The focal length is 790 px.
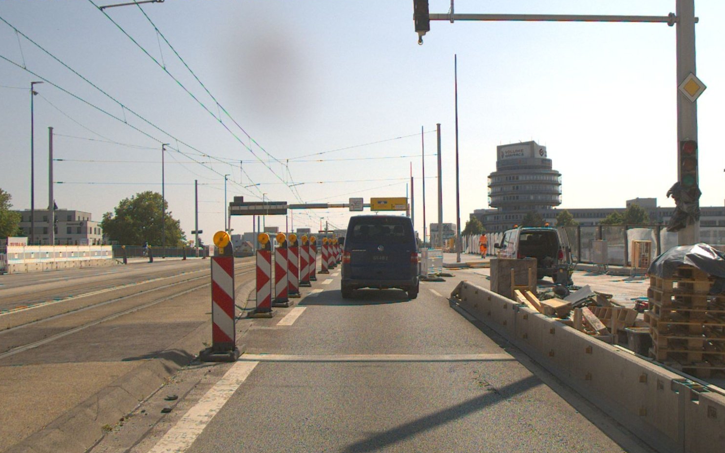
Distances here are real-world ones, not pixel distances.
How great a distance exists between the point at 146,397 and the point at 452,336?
5.58 meters

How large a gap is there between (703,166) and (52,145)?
2129 inches

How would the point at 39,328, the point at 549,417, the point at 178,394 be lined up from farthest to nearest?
the point at 39,328
the point at 178,394
the point at 549,417

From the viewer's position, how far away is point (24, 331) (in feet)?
39.6

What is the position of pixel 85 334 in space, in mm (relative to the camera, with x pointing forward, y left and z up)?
(11398, 3913, -1459)

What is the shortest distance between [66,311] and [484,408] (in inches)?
413

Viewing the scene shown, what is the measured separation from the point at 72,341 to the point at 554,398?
21.8ft

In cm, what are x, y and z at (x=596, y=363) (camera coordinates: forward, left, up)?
(736, -222, -124)

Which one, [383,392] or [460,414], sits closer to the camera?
[460,414]

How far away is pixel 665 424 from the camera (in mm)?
5645

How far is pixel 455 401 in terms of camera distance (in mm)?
7289

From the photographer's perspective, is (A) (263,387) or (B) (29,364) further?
(B) (29,364)

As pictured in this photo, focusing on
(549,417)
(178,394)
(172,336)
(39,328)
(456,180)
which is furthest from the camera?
(456,180)

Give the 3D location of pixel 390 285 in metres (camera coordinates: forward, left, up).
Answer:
(17.91, -0.63, -1.29)

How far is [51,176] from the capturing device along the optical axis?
59.0 m

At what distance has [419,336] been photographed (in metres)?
11.9

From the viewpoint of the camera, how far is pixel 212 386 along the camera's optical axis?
311 inches

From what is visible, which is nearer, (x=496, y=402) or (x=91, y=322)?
(x=496, y=402)

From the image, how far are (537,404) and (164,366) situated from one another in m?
4.17

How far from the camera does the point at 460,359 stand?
9685 mm

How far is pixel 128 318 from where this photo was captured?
535 inches

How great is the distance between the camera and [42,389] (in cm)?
720

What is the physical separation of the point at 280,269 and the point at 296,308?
38.8 inches
